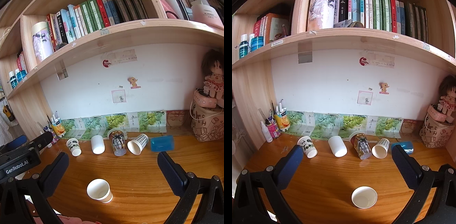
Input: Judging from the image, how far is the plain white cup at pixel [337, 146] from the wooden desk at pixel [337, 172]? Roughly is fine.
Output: 0.12 m
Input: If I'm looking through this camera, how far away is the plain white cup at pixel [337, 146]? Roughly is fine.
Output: 0.44 m
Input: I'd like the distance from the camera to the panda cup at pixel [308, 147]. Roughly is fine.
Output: 0.42 m
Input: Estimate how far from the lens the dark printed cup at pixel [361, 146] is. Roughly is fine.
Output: 0.43 m
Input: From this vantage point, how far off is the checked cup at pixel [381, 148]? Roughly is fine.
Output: 0.43 m
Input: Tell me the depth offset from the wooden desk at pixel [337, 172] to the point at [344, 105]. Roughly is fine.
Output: 0.18 m
